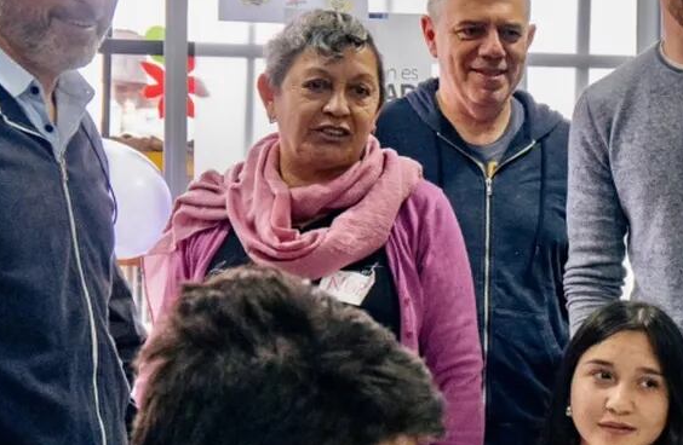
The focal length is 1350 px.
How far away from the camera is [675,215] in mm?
2204

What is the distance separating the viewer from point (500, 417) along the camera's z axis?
241 cm

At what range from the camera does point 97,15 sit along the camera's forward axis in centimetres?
180

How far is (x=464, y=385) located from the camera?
2240 mm

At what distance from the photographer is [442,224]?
2290 millimetres

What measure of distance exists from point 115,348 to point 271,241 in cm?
43

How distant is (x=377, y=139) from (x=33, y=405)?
1038mm

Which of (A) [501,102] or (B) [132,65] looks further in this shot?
(B) [132,65]

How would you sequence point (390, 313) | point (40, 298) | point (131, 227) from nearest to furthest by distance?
point (40, 298), point (390, 313), point (131, 227)

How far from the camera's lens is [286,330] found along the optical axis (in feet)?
3.61

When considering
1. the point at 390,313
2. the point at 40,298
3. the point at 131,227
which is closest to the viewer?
the point at 40,298

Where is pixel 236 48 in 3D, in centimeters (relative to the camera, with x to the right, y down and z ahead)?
(-28, -47, 372)

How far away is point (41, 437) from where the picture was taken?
1.65 m

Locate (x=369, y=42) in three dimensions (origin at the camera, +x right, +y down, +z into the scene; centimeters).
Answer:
(5, -31, 237)

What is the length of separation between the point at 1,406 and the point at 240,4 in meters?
2.24

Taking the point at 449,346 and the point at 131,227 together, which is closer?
the point at 449,346

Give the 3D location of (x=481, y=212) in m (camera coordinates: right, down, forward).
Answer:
(0.26, -0.02, 2.45)

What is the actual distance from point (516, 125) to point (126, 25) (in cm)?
152

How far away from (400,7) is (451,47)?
130cm

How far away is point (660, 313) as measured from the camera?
2171 mm

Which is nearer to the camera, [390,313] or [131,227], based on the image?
[390,313]

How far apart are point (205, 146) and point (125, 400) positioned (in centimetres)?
185

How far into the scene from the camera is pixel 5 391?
1631 millimetres
